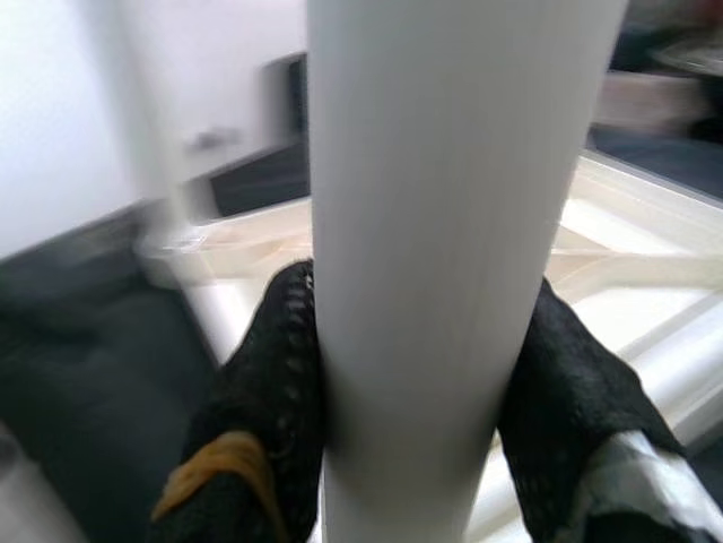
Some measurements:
The white leg at <442, 225> is at a depth of 2 in.
By my estimate, pixel <531, 342> is 3 in from the camera.
From the lens, pixel <681, 68> is about 33 in away.
Along the camera's viewing axis, pixel <532, 140> is 2 in out.
Straight-line distance, the white leg at <442, 225> to pixel <356, 380>: 1 in.
